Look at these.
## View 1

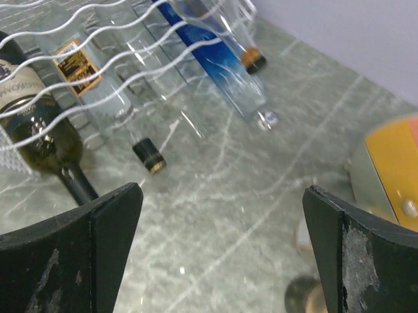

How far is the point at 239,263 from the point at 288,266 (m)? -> 0.081
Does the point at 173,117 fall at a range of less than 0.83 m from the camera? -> Yes
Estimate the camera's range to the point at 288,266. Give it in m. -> 0.448
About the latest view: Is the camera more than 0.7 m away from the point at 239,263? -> No
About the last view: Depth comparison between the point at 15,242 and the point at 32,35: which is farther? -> point at 32,35
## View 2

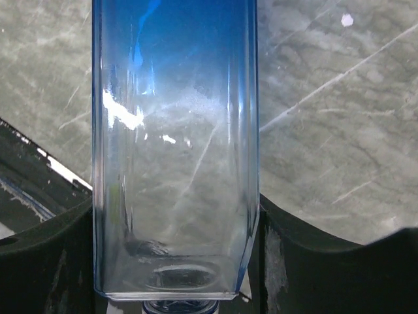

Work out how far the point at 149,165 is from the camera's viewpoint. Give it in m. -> 0.099
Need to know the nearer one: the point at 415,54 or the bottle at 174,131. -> bottle at 174,131
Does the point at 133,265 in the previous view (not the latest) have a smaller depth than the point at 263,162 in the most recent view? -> No
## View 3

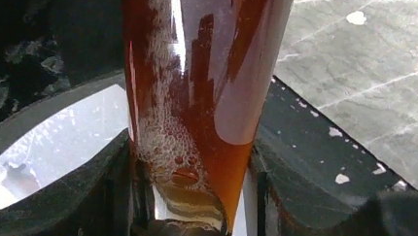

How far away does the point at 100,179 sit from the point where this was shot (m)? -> 0.096
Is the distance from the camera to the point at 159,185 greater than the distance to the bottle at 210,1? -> Yes
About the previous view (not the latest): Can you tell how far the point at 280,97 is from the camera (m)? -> 0.204
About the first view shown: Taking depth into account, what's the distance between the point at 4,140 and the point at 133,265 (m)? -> 0.244
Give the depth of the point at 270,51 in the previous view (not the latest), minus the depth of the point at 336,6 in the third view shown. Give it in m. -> -0.064
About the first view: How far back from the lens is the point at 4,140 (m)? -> 0.399
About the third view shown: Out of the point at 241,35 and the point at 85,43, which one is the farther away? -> point at 85,43
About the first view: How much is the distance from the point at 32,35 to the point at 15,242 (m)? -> 0.499
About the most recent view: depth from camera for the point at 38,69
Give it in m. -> 0.161
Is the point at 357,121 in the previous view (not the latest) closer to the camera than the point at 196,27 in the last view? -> No
